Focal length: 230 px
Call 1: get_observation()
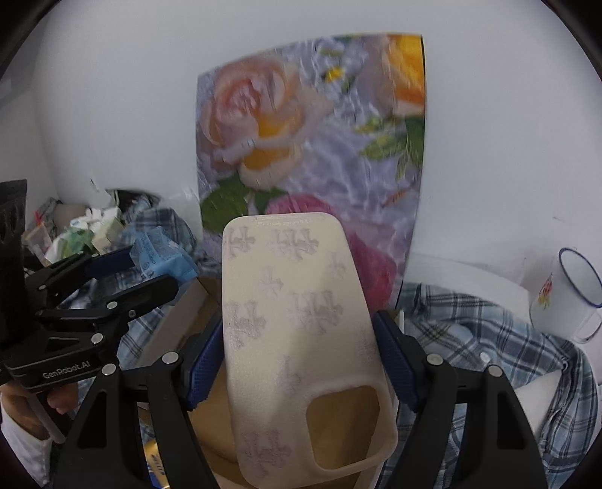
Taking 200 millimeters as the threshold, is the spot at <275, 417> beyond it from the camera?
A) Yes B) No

B

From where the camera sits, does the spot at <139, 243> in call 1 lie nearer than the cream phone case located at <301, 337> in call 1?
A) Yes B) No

B

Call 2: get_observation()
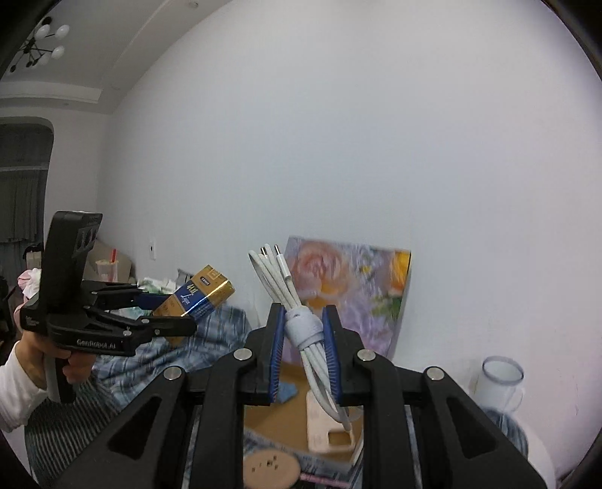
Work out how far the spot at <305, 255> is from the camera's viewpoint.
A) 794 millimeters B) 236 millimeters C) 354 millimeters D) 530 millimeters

D

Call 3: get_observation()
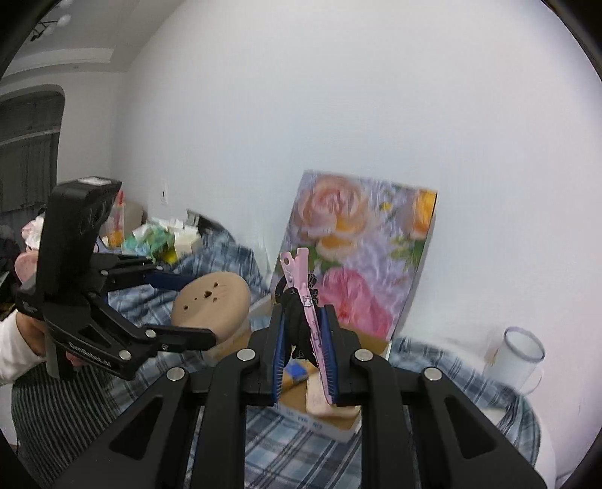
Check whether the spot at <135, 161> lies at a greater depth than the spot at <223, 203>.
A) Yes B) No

A

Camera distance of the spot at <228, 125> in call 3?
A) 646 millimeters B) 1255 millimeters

A

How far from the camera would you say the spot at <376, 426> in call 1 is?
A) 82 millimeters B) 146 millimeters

B

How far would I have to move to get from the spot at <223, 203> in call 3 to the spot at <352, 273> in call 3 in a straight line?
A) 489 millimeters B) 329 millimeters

A

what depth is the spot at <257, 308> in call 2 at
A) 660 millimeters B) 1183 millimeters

A

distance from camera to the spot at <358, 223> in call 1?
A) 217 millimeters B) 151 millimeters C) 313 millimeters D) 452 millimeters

A

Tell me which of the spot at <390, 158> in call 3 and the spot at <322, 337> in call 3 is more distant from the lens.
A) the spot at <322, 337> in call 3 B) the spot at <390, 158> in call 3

B

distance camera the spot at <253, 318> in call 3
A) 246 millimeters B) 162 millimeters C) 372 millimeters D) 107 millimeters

C

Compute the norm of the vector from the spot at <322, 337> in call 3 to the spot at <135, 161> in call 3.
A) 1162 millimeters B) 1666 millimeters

B

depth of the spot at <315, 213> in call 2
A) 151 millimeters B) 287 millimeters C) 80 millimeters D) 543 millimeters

D

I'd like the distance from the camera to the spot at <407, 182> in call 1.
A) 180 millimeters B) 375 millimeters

A

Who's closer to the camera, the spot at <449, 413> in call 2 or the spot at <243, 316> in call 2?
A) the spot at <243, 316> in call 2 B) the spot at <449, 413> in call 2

B

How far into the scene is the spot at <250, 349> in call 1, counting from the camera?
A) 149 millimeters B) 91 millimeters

B

